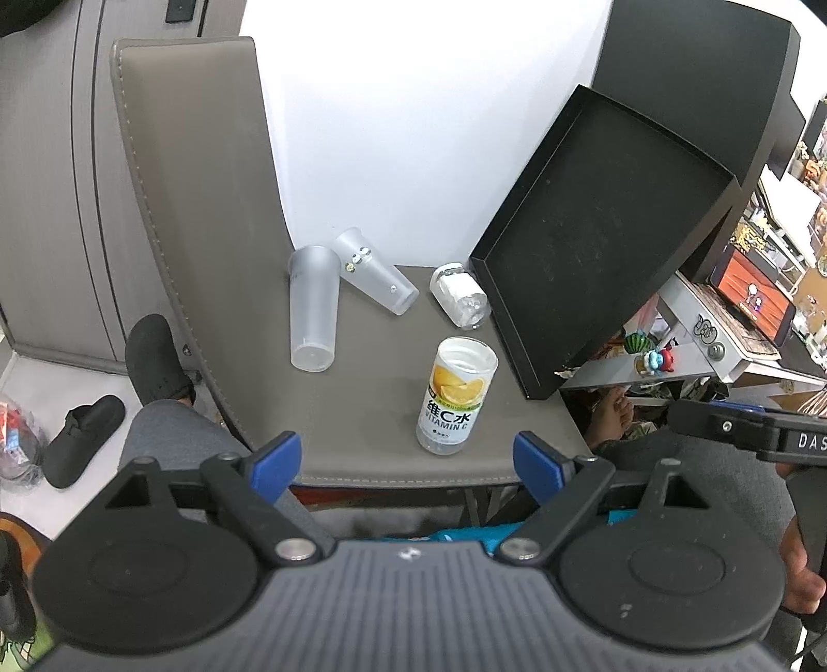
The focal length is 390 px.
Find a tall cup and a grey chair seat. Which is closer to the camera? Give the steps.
Tall cup: pixel (314, 264), depth ≈ 56.8 cm
Grey chair seat: pixel (190, 106), depth ≈ 23.4 cm
Depths: 23.4 < 56.8
Closer: grey chair seat
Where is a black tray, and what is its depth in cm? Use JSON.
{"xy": [613, 199], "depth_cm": 49.6}
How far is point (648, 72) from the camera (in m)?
0.405
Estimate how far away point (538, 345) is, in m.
0.613
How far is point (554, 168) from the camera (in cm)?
62.5
